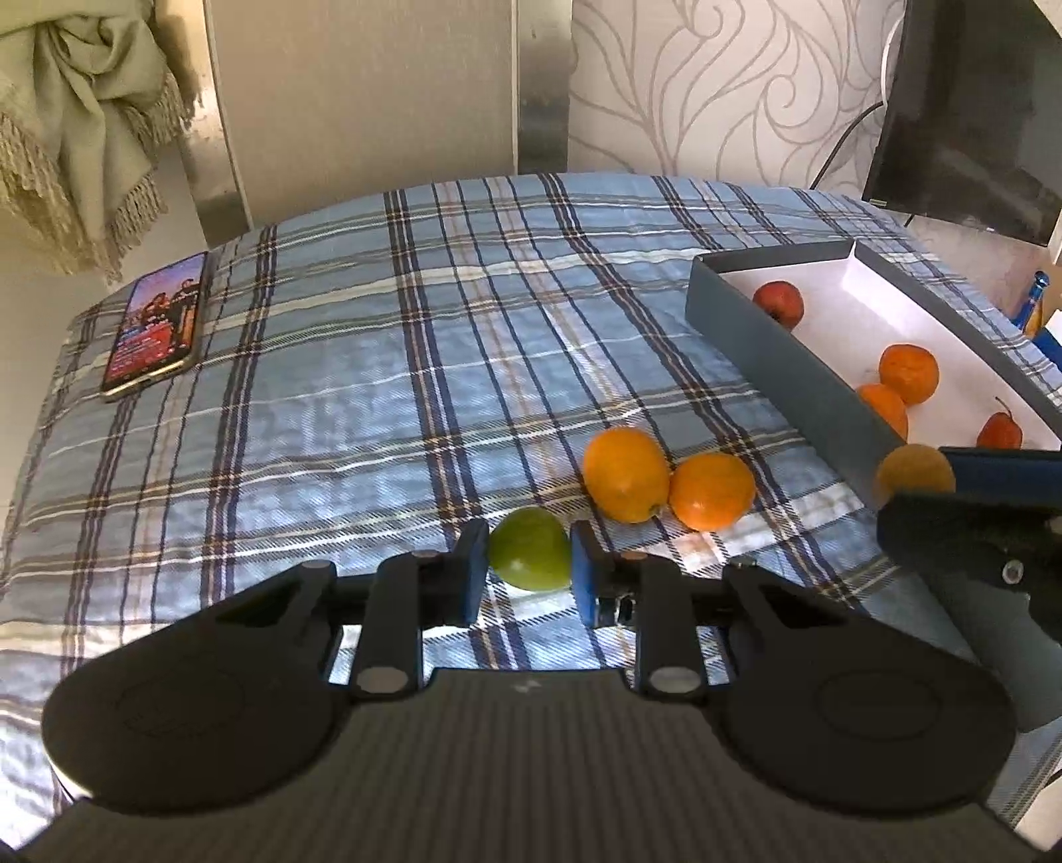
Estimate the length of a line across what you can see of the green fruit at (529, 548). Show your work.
Real size ≈ 2.5 cm
Edges: (529, 507), (529, 590)
Size in pixels = 590 - 507 = 83 px
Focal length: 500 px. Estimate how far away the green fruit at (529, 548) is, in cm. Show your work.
Distance from the camera = focal length · real size / size in pixels = 500 · 2.5 / 83 = 15.1 cm
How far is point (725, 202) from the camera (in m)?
0.407
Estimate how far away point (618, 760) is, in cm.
4.4
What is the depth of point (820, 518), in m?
0.187
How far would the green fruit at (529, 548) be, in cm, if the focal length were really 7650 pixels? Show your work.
Distance from the camera = focal length · real size / size in pixels = 7650 · 2.5 / 83 = 230.4 cm
